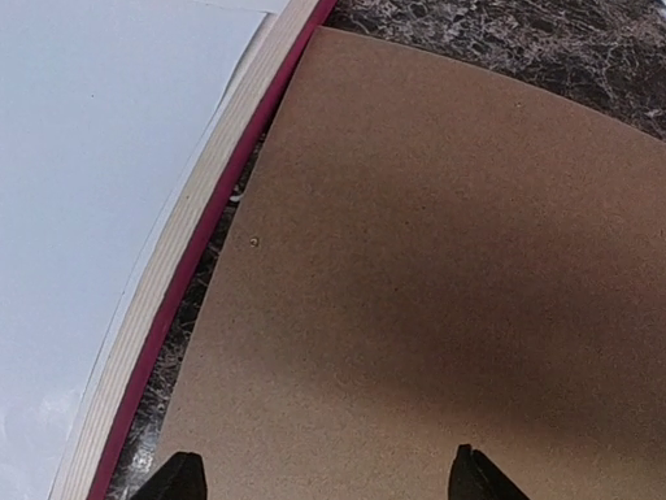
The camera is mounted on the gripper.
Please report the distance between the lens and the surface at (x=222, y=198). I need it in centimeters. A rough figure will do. ~20 centimeters
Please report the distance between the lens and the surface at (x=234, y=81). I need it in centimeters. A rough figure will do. ~22 centimeters
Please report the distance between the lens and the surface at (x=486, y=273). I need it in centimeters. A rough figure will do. ~19 centimeters
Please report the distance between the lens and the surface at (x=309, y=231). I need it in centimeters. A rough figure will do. ~20 centimeters
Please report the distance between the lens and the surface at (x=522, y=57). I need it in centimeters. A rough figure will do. ~21 centimeters
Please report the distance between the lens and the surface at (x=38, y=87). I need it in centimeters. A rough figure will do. ~23 centimeters
